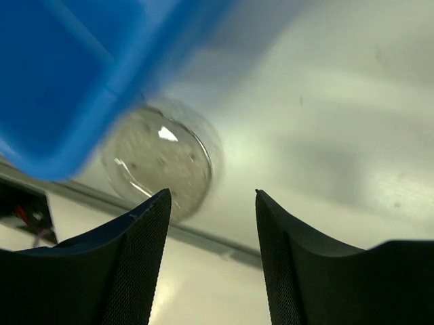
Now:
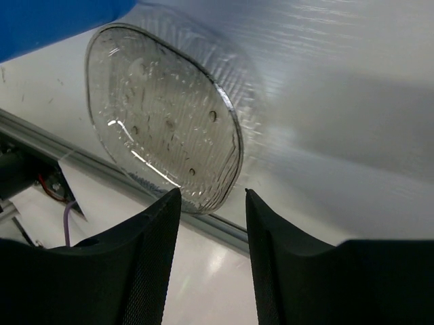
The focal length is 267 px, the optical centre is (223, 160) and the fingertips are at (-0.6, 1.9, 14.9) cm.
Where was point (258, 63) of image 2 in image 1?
[220, 131]
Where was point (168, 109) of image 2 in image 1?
[161, 153]
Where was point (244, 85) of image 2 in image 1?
[211, 142]
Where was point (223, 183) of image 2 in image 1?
[196, 200]
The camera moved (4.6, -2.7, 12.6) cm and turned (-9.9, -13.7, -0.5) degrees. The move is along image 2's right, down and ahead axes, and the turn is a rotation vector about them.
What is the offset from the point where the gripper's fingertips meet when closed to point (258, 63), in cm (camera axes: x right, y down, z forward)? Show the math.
Same point in image 1: (220, 131)
Lens distortion: small
Without the rotation = (220, 131) rotated by (9.9, 13.7, 0.5) degrees = (287, 82)
Parallax in x = 287 - 258 = 29 px
Pixels from centre = 287 - 223 = 64 px
Depth = (focal length * move right - pixels from centre * move ahead) / parallax = (267 * 4.6 - 64 * 12.6) / 29 = (1228.2 - 806.4) / 29 = 421.8 / 29 = 14.5 cm
Right of the camera = (x - centre x) * depth / focal length = (258 - 223) * 14.5 / 267 = 1.9 cm
Down from the camera = (y - centre y) * depth / focal length = (63 - 160) * 14.5 / 267 = -5.3 cm
From the fingertips = (right, down, depth) - fingertips = (1.9, -5.3, 14.5) - (-0.6, 1.9, 14.9) = (2.5, -7.2, -0.4) cm
Between the fingers? no
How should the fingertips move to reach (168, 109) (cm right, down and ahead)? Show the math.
Same point in image 1: (161, 153)
Lens distortion: small
Without the rotation = (161, 153) rotated by (9.9, 13.7, 0.5) degrees = (226, 106)
Parallax in x = 226 - 168 = 58 px
Pixels from centre = 226 - 223 = 3 px
Depth = (focal length * move right - pixels from centre * move ahead) / parallax = (267 * 4.6 - 3 * 12.6) / 58 = (1228.2 - 37.8) / 58 = 1190.4 / 58 = 20.5 cm
Right of the camera = (x - centre x) * depth / focal length = (168 - 223) * 20.5 / 267 = -4.2 cm
Down from the camera = (y - centre y) * depth / focal length = (109 - 160) * 20.5 / 267 = -3.9 cm
From the fingertips = (right, down, depth) - fingertips = (-4.2, -3.9, 20.5) - (-0.6, 1.9, 14.9) = (-3.6, -5.8, 5.6) cm
Between the fingers? no
